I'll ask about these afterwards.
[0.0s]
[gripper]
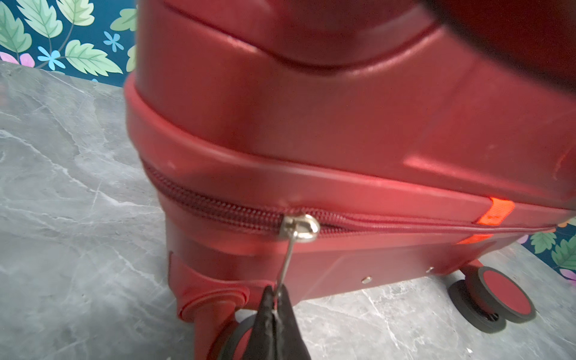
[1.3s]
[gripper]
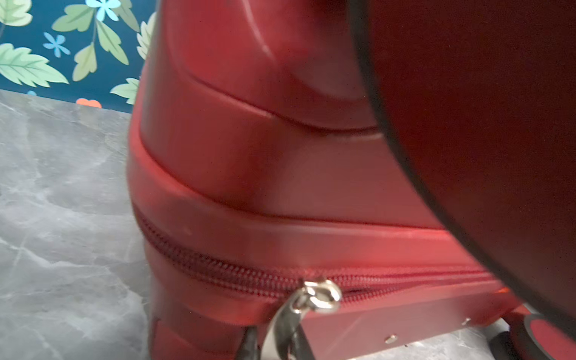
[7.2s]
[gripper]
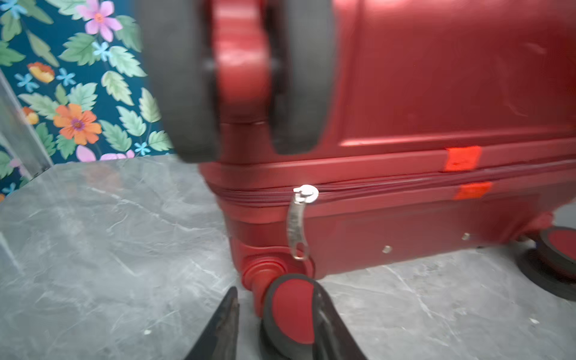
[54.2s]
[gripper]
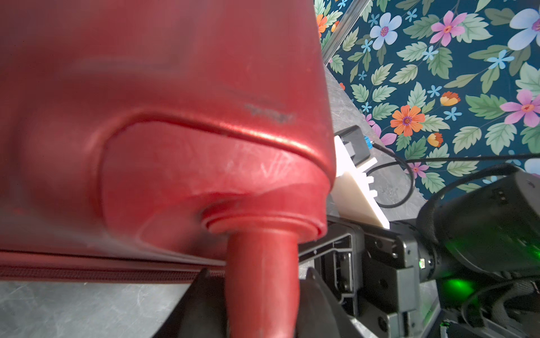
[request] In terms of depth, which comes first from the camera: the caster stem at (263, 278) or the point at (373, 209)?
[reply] the caster stem at (263, 278)
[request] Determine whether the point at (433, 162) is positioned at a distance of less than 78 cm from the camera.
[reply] yes
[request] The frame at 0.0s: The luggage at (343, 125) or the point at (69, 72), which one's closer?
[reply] the luggage at (343, 125)
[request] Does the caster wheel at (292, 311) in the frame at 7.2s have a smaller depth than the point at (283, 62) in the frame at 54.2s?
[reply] no
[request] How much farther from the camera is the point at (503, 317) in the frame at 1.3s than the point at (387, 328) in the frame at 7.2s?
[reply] 10.1 cm
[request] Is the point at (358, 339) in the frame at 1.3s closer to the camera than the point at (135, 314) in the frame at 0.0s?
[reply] no
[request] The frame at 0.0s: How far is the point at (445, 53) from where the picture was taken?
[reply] 5.6 cm
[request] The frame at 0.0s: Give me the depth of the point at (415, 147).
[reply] 7.7 cm
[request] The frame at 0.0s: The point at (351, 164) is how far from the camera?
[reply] 7.5 cm
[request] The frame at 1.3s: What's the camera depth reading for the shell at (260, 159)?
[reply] 6.4 cm
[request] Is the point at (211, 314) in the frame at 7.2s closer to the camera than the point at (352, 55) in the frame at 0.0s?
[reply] no
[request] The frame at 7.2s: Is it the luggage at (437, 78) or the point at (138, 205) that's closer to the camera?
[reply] the luggage at (437, 78)
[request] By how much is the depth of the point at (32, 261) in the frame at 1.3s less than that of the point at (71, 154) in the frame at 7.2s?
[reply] 30.6 cm
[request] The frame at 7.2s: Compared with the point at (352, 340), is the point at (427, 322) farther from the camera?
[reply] yes
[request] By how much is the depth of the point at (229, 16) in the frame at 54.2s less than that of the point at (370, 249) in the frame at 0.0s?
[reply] 6.4 cm
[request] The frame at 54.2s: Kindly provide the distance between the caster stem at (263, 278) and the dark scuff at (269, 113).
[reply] 4.7 cm
